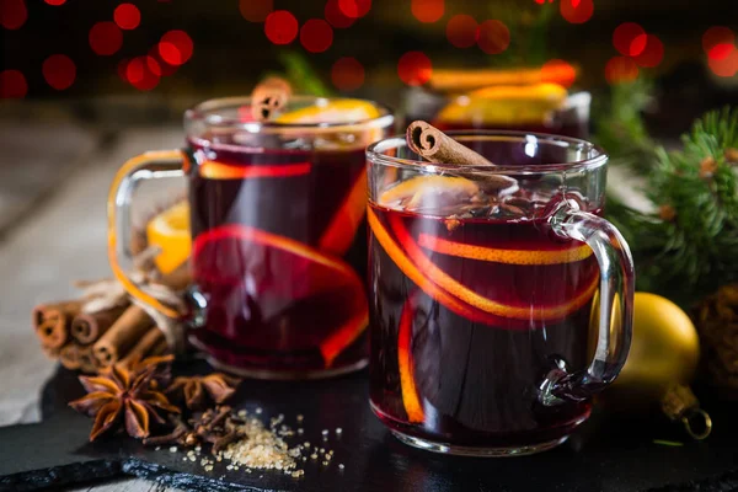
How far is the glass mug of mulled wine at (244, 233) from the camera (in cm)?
50.5
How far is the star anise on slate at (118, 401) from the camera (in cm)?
47.3
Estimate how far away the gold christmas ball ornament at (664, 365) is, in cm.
47.0
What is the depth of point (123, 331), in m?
0.527
